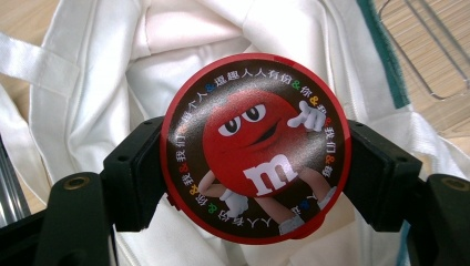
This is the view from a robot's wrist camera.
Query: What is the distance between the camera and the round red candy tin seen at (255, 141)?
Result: ~7.7cm.
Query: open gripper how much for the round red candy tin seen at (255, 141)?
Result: ~6.2cm.
